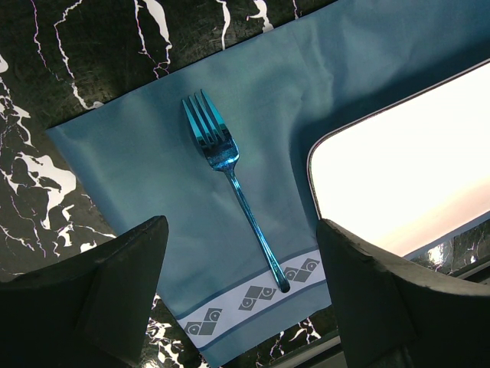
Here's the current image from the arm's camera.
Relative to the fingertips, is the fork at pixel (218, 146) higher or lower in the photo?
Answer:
The fork at pixel (218, 146) is higher in the photo.
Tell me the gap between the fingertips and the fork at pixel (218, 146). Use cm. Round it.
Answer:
It's 9 cm.
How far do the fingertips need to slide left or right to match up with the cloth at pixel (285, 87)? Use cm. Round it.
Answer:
Roughly 3 cm right for the cloth at pixel (285, 87).
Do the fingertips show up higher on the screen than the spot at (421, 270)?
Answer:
Yes.
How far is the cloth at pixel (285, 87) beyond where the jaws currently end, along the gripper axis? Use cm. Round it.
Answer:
12 cm or so.
